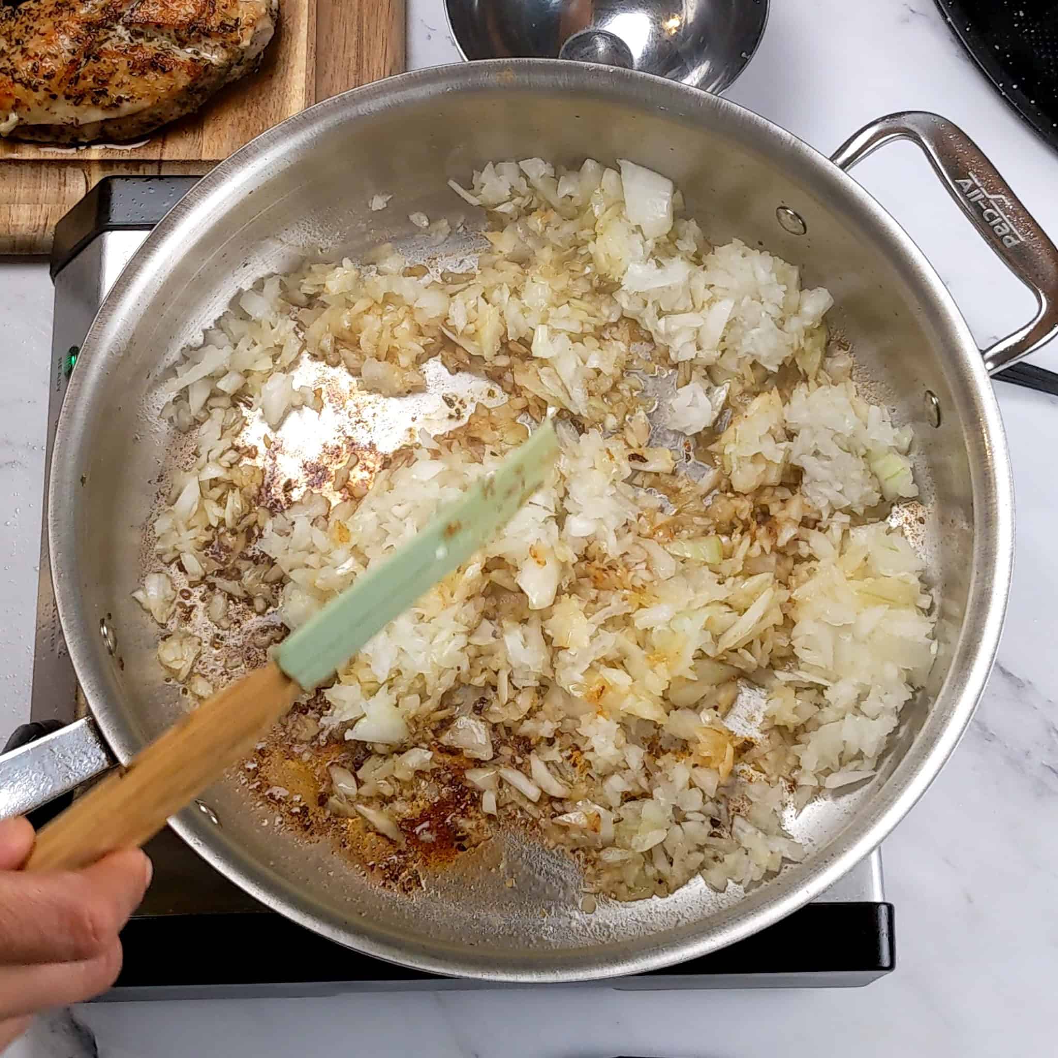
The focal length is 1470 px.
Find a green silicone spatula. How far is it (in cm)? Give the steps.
Location: (289, 671)
Endpoints: (27, 866), (556, 447)
Span in the image = sqrt((556 - 27)^2 + (866 - 447)^2) = 675 px
Physical span: about 21.5 cm
Depth = focal length * physical span / span in the image = 1470 * 21.5 / 675 = 46.8 cm
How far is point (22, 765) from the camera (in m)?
0.533
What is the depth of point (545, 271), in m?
0.693
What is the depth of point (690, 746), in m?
0.656
